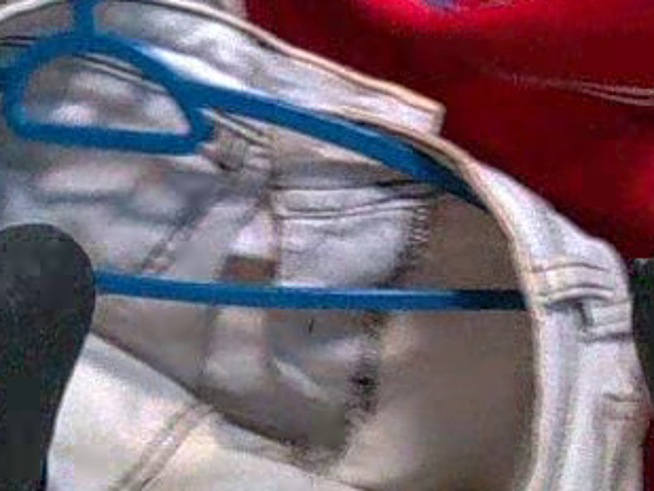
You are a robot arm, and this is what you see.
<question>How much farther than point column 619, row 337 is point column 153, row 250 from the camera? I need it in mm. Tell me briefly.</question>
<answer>Estimated 53 millimetres.</answer>
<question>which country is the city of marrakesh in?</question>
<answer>marrakesh is in morocco.</answer>
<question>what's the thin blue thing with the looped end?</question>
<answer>a clothes hanger</answer>
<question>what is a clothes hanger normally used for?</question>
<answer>hanging up clothes</answer>
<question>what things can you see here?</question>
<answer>white pants, a blue hanger, red fabric, a dark gripper finger</answer>
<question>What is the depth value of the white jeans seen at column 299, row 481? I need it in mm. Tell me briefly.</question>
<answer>Approximately 306 millimetres.</answer>
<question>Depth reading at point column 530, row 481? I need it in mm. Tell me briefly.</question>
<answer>It's roughly 221 millimetres from the lens.</answer>
